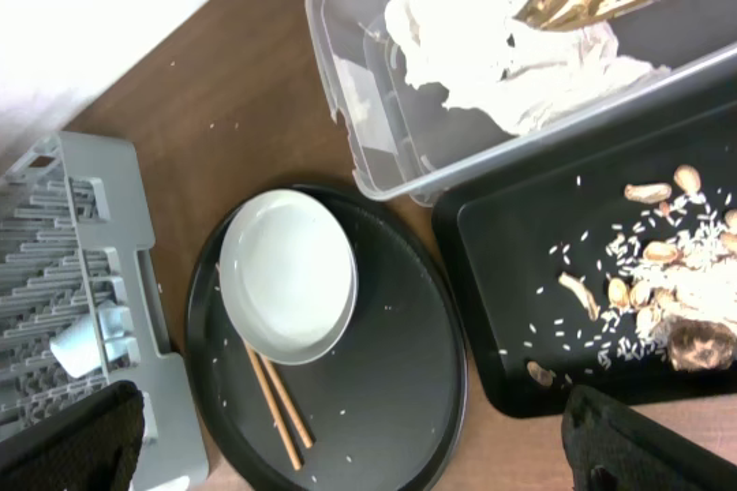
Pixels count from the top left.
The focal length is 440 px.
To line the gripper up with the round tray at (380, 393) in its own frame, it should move 2.7 cm right and 24.6 cm down.
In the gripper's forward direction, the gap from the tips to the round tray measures 26.7 cm.
